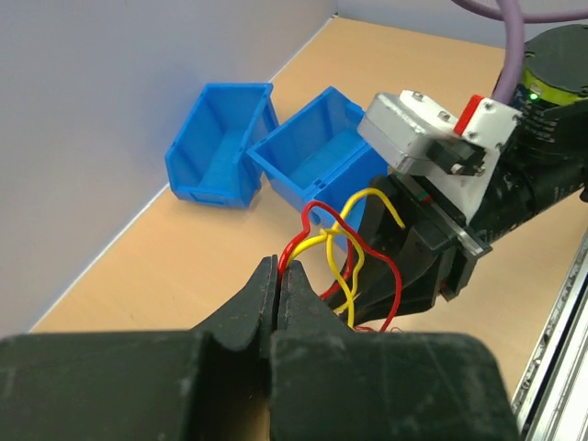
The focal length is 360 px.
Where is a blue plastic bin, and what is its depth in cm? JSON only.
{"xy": [211, 170], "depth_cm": 76.1}
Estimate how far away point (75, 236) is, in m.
0.658
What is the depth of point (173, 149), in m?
0.660
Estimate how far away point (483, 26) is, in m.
0.775
